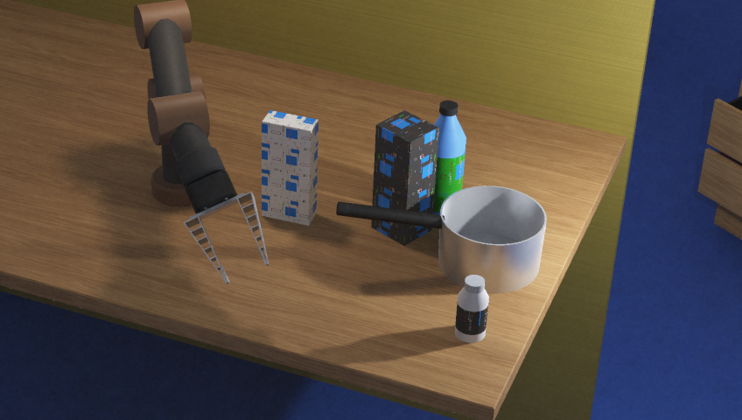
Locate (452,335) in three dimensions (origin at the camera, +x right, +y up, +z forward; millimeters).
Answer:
(125, -192, 2396)

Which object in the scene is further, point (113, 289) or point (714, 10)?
point (714, 10)

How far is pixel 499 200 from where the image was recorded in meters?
2.585

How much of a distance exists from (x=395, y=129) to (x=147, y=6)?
45.6cm

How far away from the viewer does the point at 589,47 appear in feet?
9.320

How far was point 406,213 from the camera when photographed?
2.481 m

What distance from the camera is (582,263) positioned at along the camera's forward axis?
10.140 feet

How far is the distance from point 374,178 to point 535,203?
264mm

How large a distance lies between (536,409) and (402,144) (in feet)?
3.389

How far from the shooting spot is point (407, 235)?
2.580 metres

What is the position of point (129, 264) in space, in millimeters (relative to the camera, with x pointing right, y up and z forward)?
(-386, -88, 2515)

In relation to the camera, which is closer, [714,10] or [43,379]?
[43,379]

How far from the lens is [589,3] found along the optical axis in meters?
2.796

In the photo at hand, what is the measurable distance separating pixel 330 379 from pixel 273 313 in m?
1.098

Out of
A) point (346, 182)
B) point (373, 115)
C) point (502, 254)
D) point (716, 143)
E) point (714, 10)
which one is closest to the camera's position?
point (502, 254)

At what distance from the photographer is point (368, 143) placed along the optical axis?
9.355ft

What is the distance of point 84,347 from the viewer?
357.7cm

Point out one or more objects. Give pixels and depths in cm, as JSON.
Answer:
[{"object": "pot", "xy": [481, 224], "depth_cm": 261.1}]
